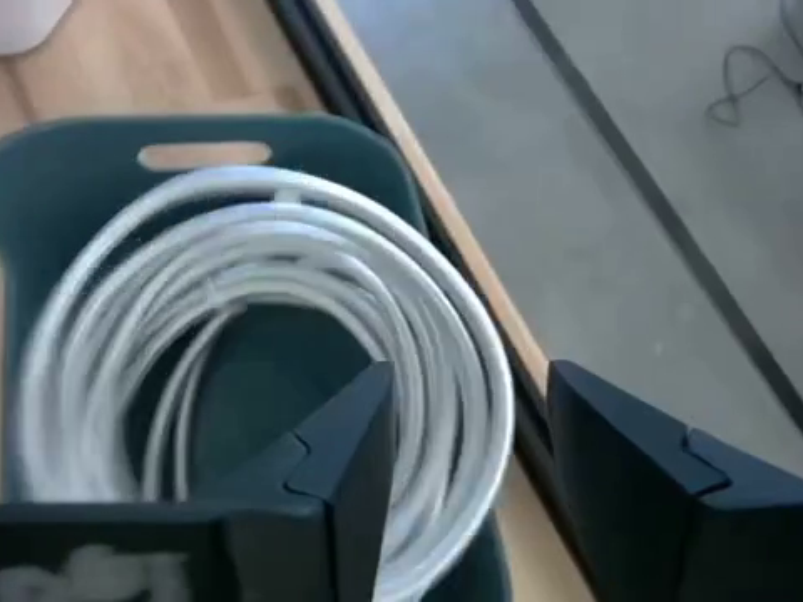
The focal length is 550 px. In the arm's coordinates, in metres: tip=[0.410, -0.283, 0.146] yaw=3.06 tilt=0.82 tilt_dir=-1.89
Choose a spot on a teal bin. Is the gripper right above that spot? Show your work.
Teal bin: at (57, 176)
Where the gripper would land: (416, 444)
Gap right in the image: about -0.124 m
Gap up in the image: about 0.086 m
Image right, in the arm's axes = (cos(yaw), sin(yaw)) = (cos(3.06), sin(3.06)) = (-0.997, 0.082)
Image up, in the arm's axes = (-sin(yaw), cos(yaw)) = (-0.082, -0.997)
Move = gap right * image right + gap up * image up = -0.124 * (-0.997, 0.082) + 0.086 * (-0.082, -0.997) = (0.117, -0.096) m
New position = tip + move = (0.410, -0.283) + (0.117, -0.096) = (0.527, -0.379) m
Distance to move = sqrt(0.117^2 + (-0.096)^2) = 0.151 m
Lined up (within 0.02 m)? 0.151 >= 0.02, so no
